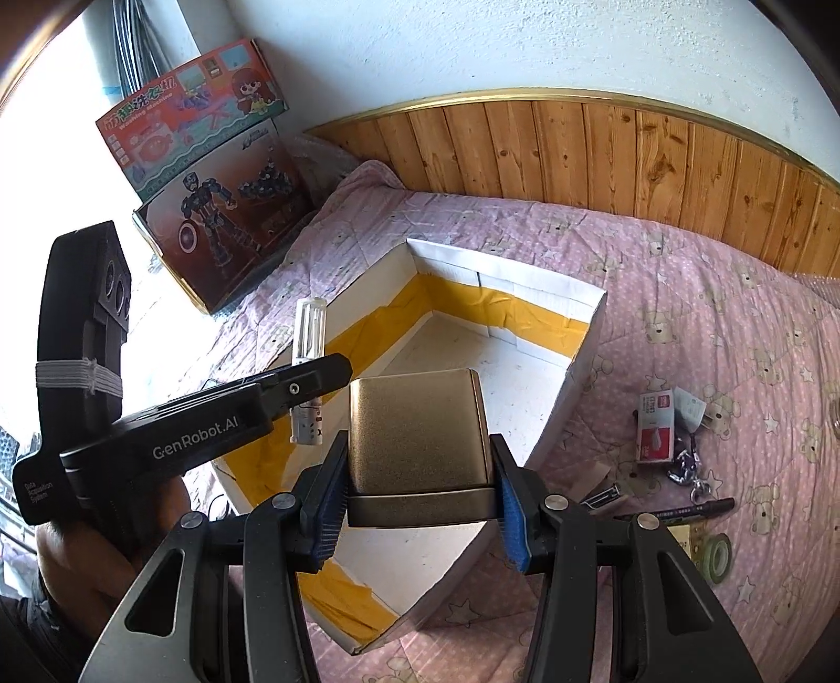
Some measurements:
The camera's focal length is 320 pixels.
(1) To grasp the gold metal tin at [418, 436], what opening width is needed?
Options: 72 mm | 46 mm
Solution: 46 mm
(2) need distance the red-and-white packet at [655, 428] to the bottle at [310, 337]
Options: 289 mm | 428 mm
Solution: 289 mm
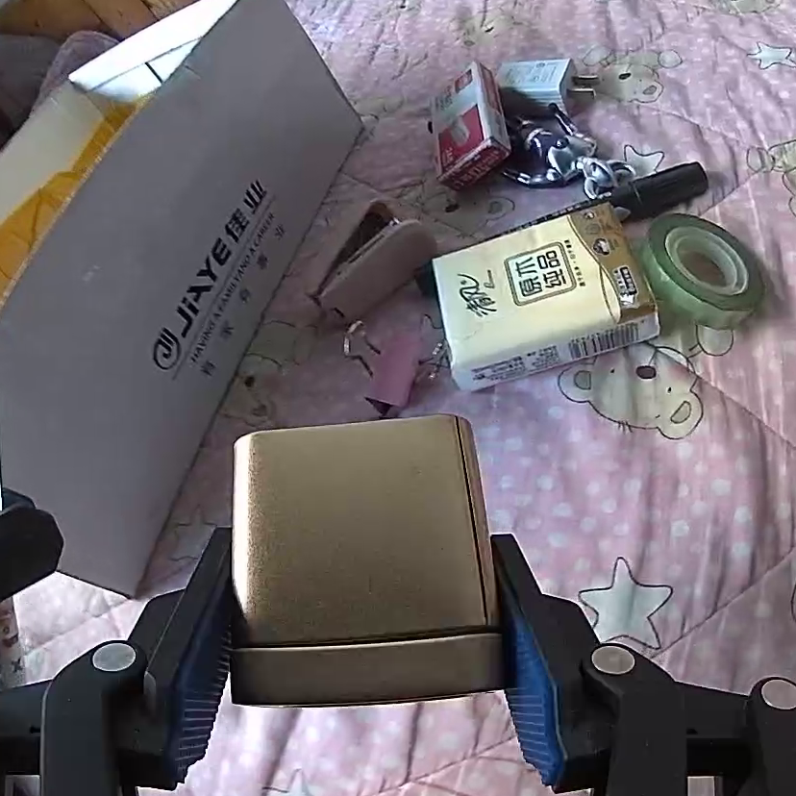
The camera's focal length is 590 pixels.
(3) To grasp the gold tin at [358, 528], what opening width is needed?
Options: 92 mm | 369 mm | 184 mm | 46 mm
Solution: 46 mm
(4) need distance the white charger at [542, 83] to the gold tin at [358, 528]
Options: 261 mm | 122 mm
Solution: 261 mm
